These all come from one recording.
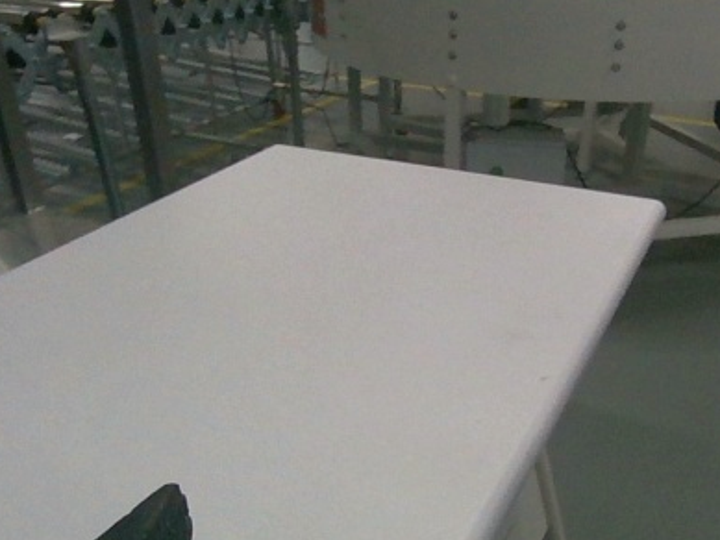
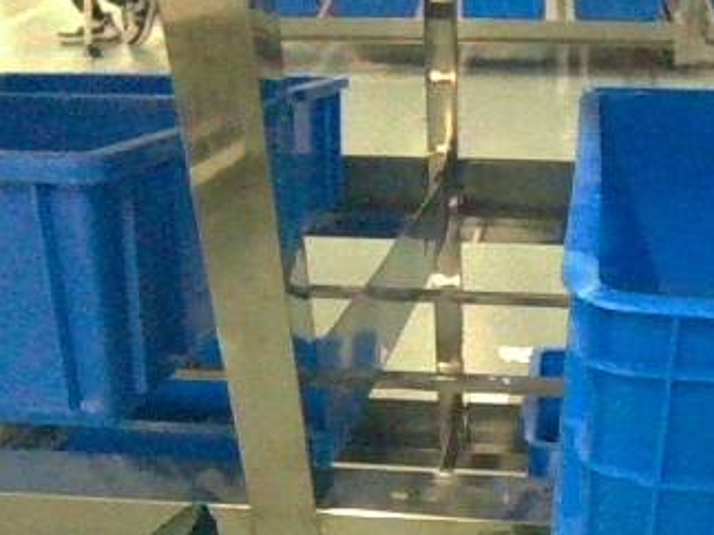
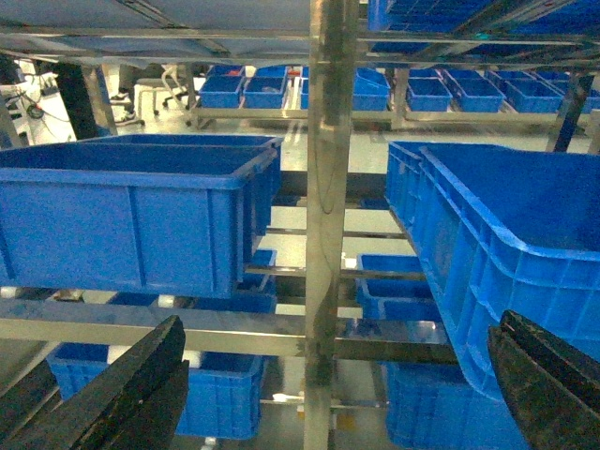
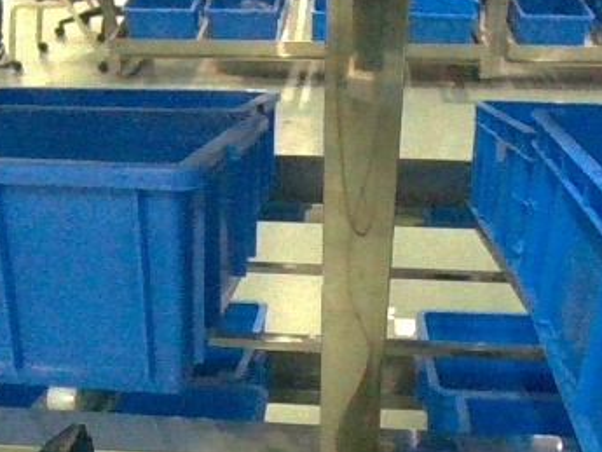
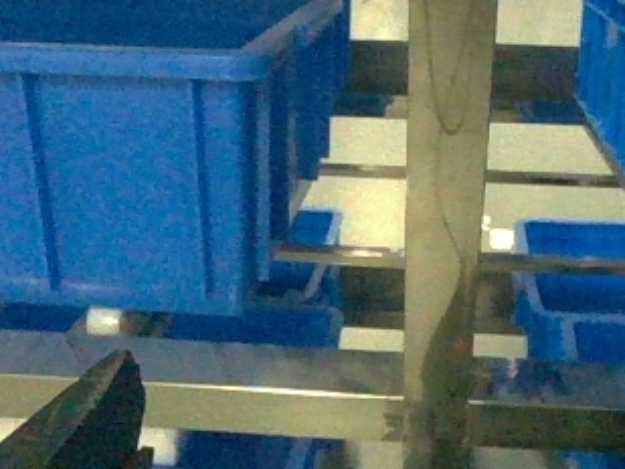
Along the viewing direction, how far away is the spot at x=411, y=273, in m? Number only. 0.421
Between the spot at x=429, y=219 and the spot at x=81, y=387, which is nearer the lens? spot at x=81, y=387
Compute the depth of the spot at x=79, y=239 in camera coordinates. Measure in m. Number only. 0.525
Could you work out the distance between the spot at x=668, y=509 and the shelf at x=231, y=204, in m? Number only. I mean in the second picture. 0.234
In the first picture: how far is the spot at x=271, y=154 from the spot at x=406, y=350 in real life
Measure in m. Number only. 0.489
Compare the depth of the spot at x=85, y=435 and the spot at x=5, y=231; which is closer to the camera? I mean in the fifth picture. spot at x=85, y=435
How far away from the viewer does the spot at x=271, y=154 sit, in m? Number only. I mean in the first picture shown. 0.965
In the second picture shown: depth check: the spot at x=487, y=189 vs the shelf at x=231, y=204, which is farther spot at x=487, y=189
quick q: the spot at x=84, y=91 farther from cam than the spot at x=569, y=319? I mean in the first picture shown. yep
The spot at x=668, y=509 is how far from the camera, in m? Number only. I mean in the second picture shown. 0.339
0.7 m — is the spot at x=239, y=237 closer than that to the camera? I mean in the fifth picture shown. yep
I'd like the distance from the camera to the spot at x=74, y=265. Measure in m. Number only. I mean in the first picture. 0.699
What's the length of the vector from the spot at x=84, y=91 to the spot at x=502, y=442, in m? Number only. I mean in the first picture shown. 1.654
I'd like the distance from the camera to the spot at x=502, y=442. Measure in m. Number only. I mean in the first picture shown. 0.442
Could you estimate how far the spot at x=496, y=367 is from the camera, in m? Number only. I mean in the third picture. 0.104
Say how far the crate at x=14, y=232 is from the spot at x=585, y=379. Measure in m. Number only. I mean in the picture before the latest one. 0.393
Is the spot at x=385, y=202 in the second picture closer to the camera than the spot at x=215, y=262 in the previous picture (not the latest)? nope
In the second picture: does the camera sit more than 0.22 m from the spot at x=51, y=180 yep
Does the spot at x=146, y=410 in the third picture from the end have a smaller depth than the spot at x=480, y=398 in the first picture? yep
